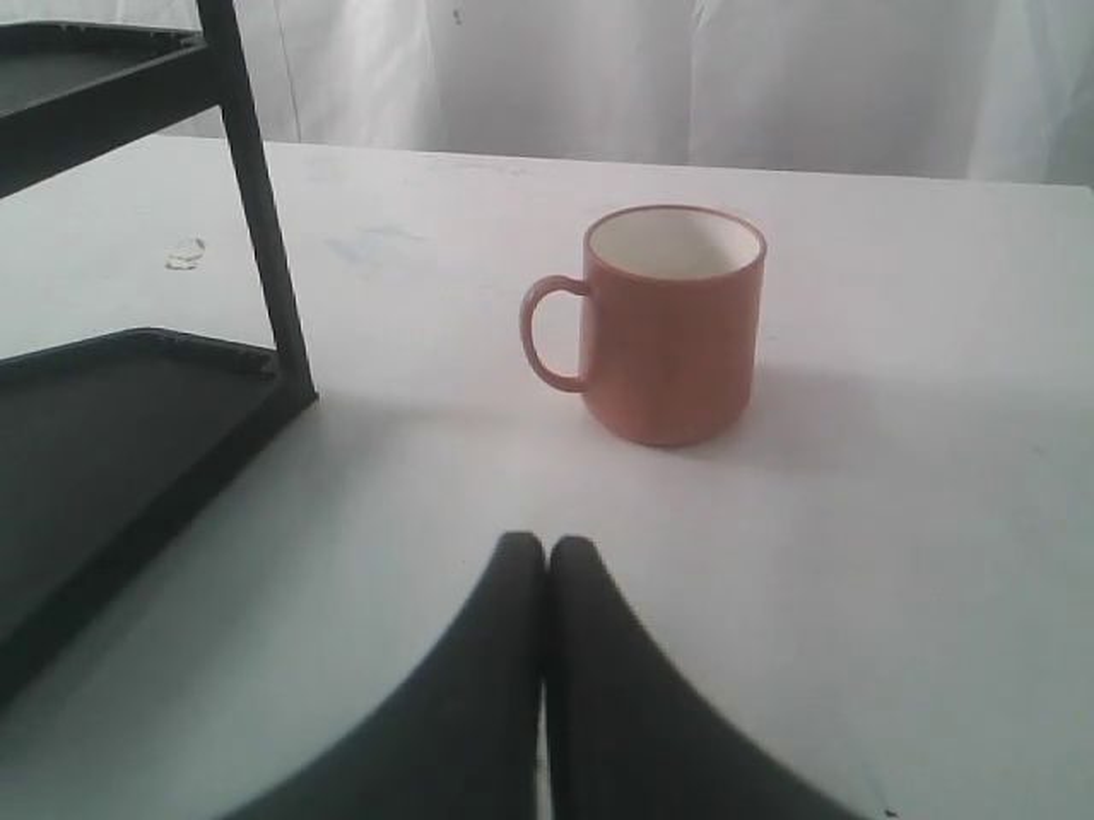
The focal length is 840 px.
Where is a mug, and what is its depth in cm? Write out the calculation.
Position in the image: (652, 340)
Edge pixels: (522, 309), (755, 334)
Size in pixels = sqrt((755 - 522)^2 + (334 - 309)^2) = 234 px
Actual size ≈ 10.8 cm
Depth = focal length * actual size / size in pixels = 840 * 10.8 / 234 = 38.8 cm
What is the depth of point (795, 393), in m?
0.44
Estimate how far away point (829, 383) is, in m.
0.45
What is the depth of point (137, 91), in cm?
30.2
